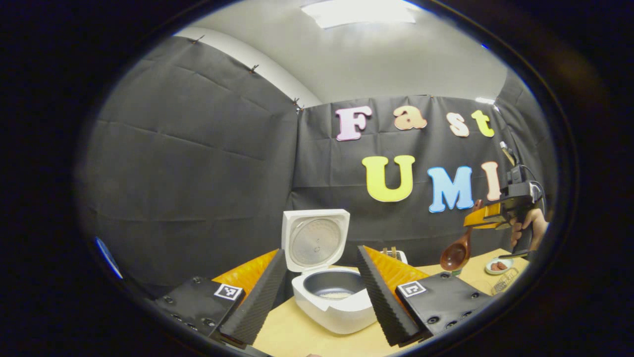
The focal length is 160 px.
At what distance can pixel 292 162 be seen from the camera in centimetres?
128.7

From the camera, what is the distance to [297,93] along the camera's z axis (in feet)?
7.72

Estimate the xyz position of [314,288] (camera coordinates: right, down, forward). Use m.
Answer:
(-0.014, 0.452, 0.459)

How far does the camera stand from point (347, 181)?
104.8 cm

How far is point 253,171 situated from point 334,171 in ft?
1.80

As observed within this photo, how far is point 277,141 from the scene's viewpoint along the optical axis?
45.00 inches

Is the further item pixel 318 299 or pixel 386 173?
pixel 386 173

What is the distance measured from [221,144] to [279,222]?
2.343 ft

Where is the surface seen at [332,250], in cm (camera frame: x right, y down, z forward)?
(5.6, 31.4, 56.9)

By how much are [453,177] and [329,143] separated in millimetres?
957

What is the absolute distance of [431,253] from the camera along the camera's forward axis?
2.318 feet

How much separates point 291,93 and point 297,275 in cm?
274.7

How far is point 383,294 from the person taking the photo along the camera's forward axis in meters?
0.06

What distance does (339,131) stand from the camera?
1190mm

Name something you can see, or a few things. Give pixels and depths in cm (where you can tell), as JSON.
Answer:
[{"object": "wooden table", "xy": [317, 336]}, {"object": "rice cooker", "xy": [334, 300], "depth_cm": 33.7}]

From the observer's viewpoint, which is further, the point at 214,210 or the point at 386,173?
the point at 386,173

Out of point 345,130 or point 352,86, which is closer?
point 345,130

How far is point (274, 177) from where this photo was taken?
109.0cm
